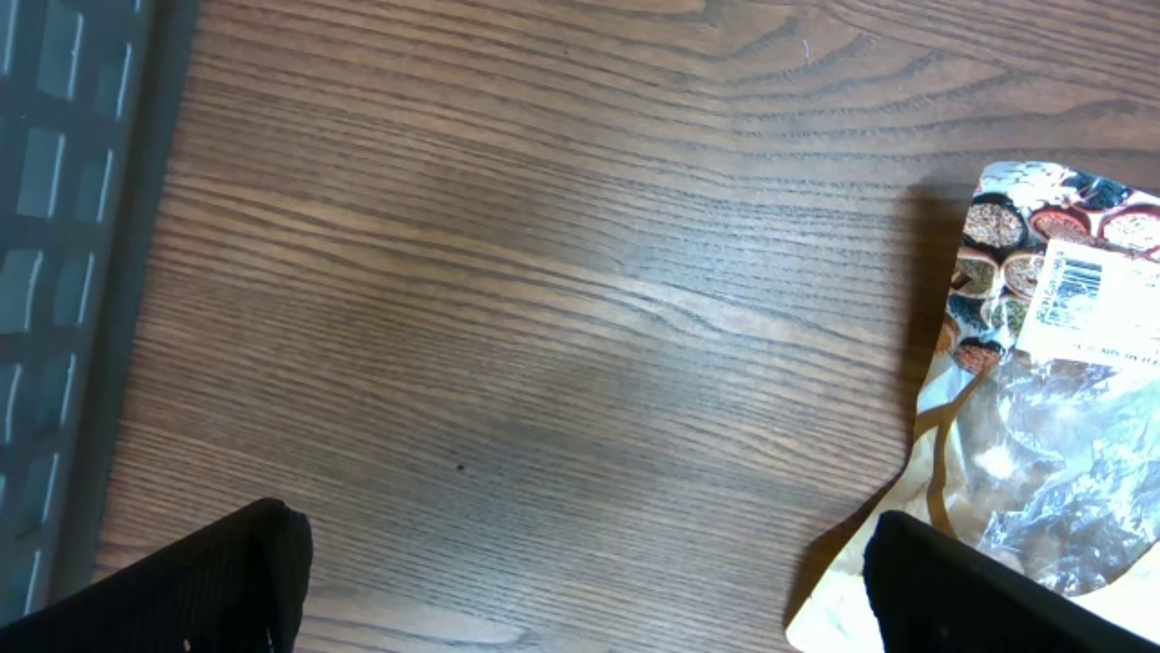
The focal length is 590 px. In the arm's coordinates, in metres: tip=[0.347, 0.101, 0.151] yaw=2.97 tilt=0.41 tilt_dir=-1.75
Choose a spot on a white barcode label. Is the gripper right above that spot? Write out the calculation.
White barcode label: pixel (1093, 316)
Where the gripper would land: (578, 390)
Error right in the image ≈ 0.183 m
Error up in the image ≈ 0.036 m
Image right, in the arm's axes = (cos(yaw), sin(yaw)) = (cos(2.97), sin(2.97)) = (-0.985, 0.171)
Image up, in the arm's axes = (-sin(yaw), cos(yaw)) = (-0.171, -0.985)
Move = error right · image right + error up · image up = 0.183 · (-0.985, 0.171) + 0.036 · (-0.171, -0.985) = (-0.186, -0.004) m
Goal = tip + move = (0.347, 0.101) + (-0.186, -0.004) = (0.161, 0.097) m
Distance to move = √((-0.186)² + (-0.004)²) = 0.186 m
Lined up (within 0.02 m)? 0.186 ≥ 0.02, so no
